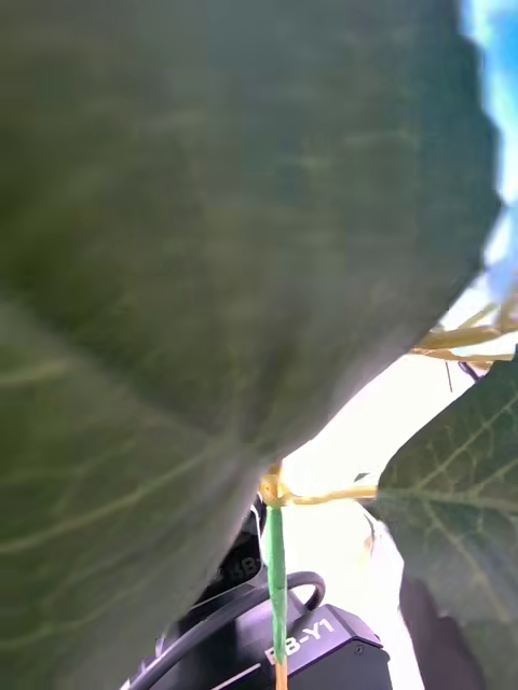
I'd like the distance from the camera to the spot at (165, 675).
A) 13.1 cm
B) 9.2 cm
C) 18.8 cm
C)
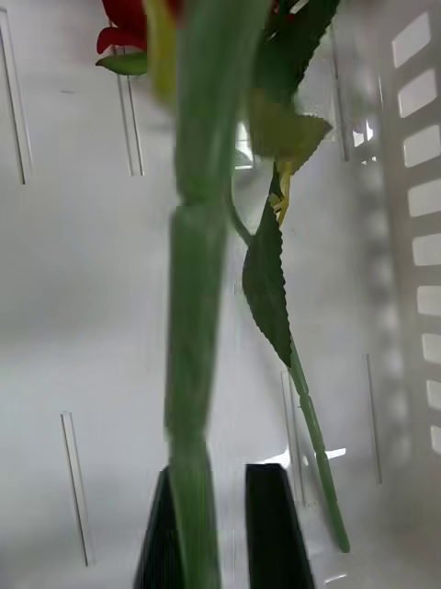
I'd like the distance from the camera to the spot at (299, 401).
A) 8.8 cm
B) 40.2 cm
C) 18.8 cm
C)
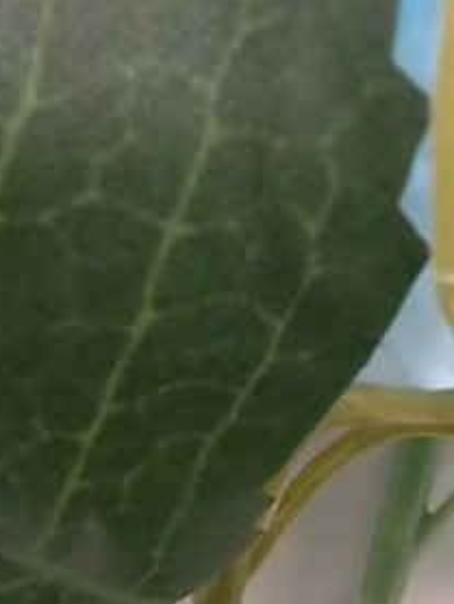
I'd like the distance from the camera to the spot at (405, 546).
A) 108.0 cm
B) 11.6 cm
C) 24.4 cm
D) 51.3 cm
B)
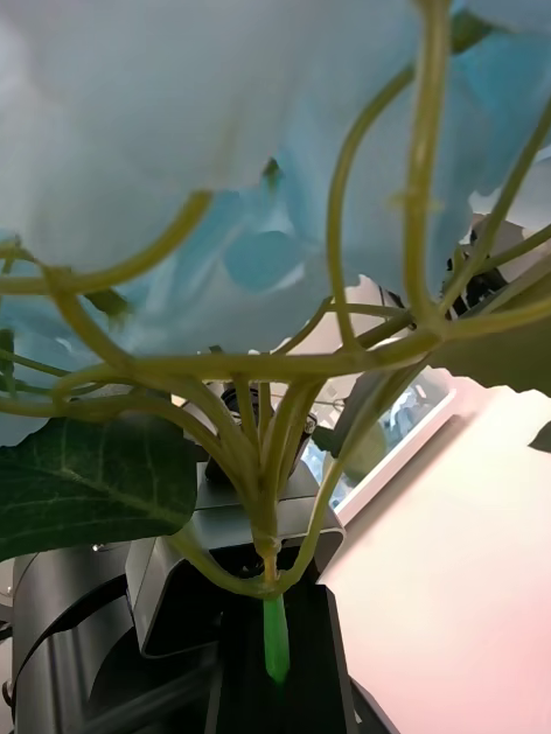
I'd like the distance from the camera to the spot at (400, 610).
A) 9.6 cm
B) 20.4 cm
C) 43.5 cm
C)
